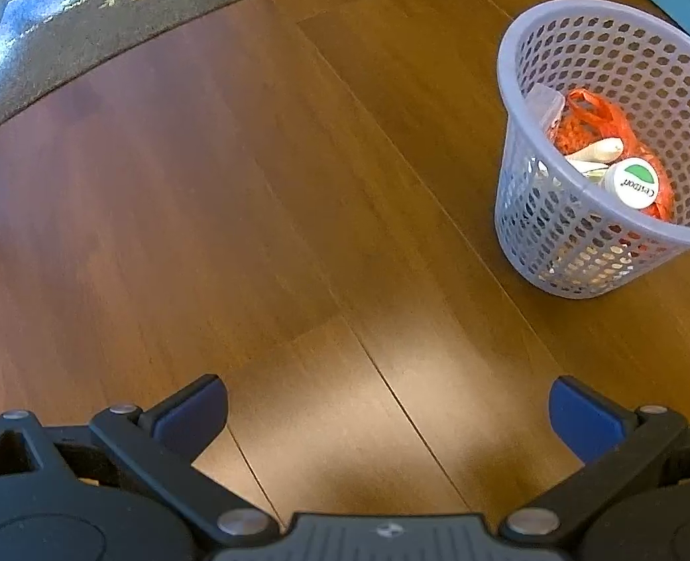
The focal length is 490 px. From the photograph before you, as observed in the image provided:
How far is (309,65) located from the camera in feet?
1.928

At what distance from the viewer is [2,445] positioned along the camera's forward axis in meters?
0.077

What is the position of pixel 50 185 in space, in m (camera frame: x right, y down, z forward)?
(-0.390, -0.122, 0.563)

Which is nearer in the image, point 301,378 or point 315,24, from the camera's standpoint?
point 301,378

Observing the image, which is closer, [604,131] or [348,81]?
[604,131]

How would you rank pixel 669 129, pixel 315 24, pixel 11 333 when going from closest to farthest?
1. pixel 669 129
2. pixel 11 333
3. pixel 315 24

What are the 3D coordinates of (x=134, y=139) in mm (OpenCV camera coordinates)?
(-268, -174, 571)

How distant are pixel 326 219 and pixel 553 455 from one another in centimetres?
31.6

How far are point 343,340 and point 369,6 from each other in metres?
0.478

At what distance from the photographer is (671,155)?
388 millimetres

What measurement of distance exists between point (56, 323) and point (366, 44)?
0.509 meters

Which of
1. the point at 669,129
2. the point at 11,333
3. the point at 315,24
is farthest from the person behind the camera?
the point at 315,24

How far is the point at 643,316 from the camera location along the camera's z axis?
0.442 m

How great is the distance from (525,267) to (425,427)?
174 mm

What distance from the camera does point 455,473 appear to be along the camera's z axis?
40.1cm

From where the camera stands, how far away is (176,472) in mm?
76

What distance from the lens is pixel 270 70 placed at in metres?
0.590

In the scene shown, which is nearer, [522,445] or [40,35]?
[522,445]

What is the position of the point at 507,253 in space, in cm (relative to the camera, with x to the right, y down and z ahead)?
(15.6, -2.6, 46.5)

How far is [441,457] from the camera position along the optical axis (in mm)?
407

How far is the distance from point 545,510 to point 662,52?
0.453 m

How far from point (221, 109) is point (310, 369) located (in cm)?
33.5

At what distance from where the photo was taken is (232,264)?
493mm
